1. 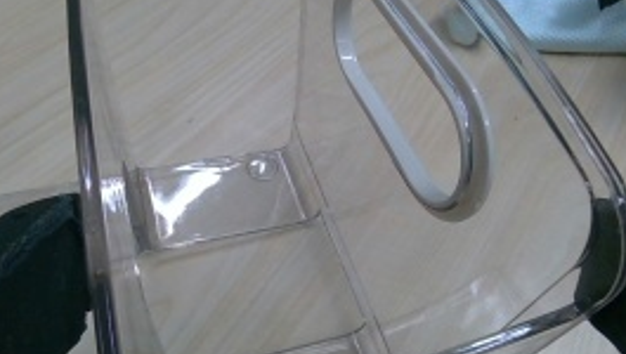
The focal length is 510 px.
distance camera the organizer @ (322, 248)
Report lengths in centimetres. The depth of the organizer @ (322, 248) is 23.6 cm.
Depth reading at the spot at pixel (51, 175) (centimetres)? The camera's distance to the spot at pixel (51, 175) comes out to 24.4 cm.
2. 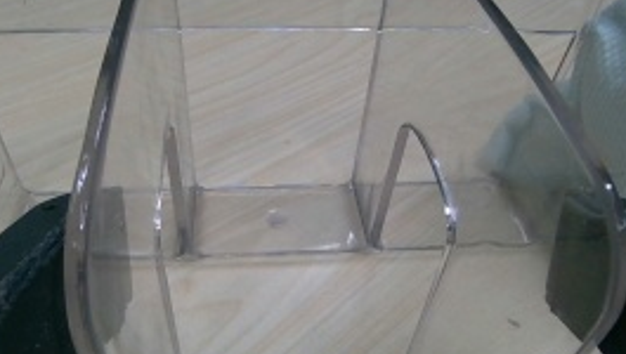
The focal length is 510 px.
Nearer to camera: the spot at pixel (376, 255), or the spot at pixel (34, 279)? Comparing the spot at pixel (376, 255) and the spot at pixel (34, 279), the smaller distance from the camera belongs to the spot at pixel (34, 279).
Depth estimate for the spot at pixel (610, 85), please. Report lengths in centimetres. The camera sees the spot at pixel (610, 85) at a depth of 18.7 cm.
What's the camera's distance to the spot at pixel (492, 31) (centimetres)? The distance from the camera to the spot at pixel (492, 31) is 10.1 cm.
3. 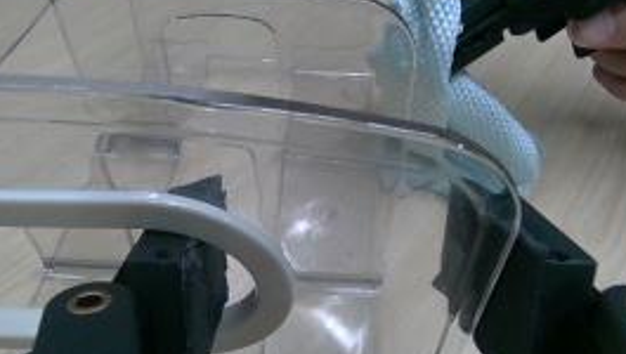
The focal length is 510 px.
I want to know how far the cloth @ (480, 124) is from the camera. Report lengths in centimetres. Looking through the camera, the cloth @ (480, 124) is about 22.9 cm away.
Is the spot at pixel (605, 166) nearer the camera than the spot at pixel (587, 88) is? Yes.
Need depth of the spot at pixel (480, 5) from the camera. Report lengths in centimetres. From where the picture was taken, the spot at pixel (480, 5) is about 20.3 cm away.
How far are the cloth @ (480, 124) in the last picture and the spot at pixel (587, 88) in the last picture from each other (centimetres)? The distance of the cloth @ (480, 124) in the last picture from the spot at pixel (587, 88) in the last picture is about 14.4 cm.
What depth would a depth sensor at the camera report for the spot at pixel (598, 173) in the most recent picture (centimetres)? The estimated depth of the spot at pixel (598, 173) in the most recent picture from the camera is 27.4 cm.
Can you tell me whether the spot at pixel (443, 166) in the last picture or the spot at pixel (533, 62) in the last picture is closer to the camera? Measured from the camera, the closer of the spot at pixel (443, 166) in the last picture and the spot at pixel (533, 62) in the last picture is the spot at pixel (443, 166) in the last picture.
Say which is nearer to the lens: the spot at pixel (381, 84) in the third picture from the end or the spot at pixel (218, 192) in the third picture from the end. Comparing how far the spot at pixel (381, 84) in the third picture from the end and the spot at pixel (218, 192) in the third picture from the end are from the camera, the nearer is the spot at pixel (218, 192) in the third picture from the end.
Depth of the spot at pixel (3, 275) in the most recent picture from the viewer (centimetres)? The camera's distance to the spot at pixel (3, 275) in the most recent picture comes out to 21.6 cm.
